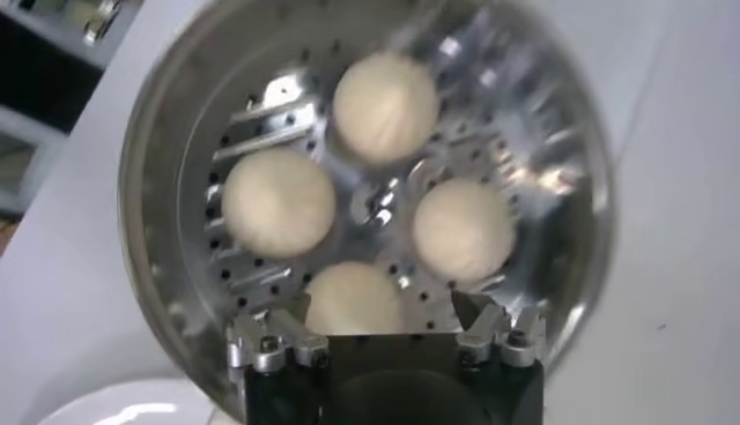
* **the spot at (132, 389) / the basket @ (370, 207) distance (centimetres):** 29.9
* **range to the basket @ (370, 207) (centimetres):** 29.2
* **depth reading for the spot at (697, 159) (centimetres):** 52.5
* **closer one (the spot at (132, 389), the spot at (183, 241)):** spot at (183, 241)
